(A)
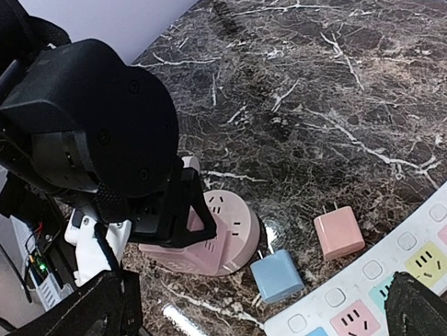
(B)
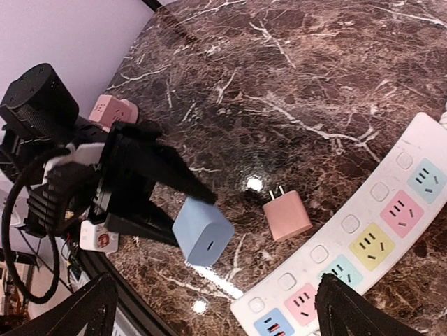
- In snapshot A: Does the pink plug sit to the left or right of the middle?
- Right.
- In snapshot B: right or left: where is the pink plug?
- Left.
